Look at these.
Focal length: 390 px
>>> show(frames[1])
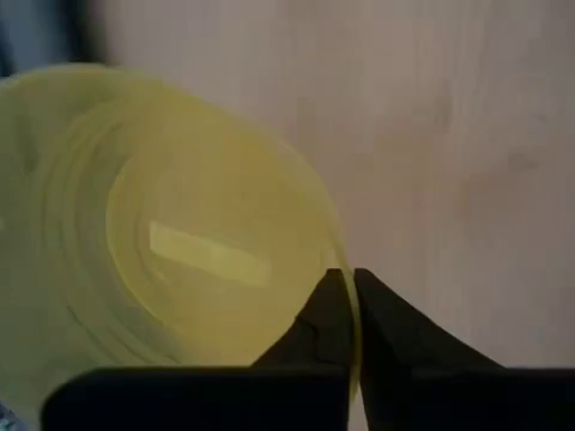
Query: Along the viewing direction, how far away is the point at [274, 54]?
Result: 220 millimetres
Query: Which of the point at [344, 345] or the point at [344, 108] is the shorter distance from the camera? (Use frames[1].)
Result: the point at [344, 345]
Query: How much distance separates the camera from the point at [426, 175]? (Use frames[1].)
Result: 204 millimetres
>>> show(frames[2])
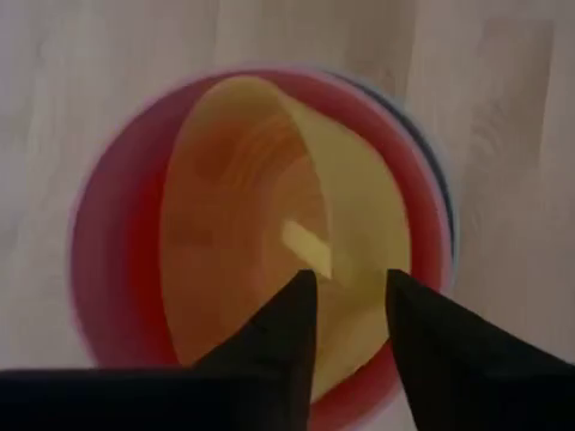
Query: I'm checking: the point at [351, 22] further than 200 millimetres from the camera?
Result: yes
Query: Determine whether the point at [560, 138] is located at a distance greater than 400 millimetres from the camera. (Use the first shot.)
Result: no
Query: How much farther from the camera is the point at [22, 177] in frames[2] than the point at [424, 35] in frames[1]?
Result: 100 millimetres
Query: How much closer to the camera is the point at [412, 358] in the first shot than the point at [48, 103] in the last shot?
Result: 230 millimetres
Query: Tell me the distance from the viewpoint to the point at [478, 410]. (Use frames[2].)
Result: 55 millimetres
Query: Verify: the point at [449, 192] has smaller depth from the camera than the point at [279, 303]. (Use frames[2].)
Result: no
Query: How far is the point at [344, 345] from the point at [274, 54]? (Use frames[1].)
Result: 193 millimetres
